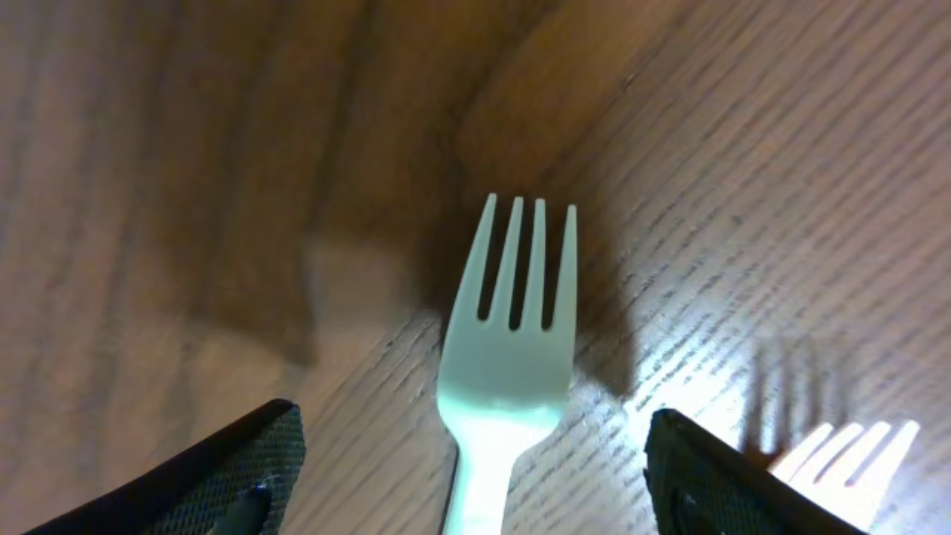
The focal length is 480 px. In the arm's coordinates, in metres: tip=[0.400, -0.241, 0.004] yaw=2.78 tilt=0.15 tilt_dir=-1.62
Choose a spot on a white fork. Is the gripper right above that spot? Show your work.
White fork: at (502, 381)
Where the gripper would land: (470, 434)
Gap right in the image ≈ 0.006 m
Gap up in the image ≈ 0.012 m
Image right, in the arm's axes = (cos(yaw), sin(yaw)) = (cos(2.78), sin(2.78)) = (-0.935, 0.354)
Image up, in the arm's axes = (-sin(yaw), cos(yaw)) = (-0.354, -0.935)
Move = gap right × image right + gap up × image up = 0.006 × (-0.935, 0.354) + 0.012 × (-0.354, -0.935) = (-0.010, -0.009) m
Target = tip + move = (0.400, -0.241) + (-0.010, -0.009) = (0.390, -0.250) m
Length of the move = √((-0.010)² + (-0.009)²) = 0.013 m
Lined up (within 0.02 m)? 0.013 < 0.02, so yes
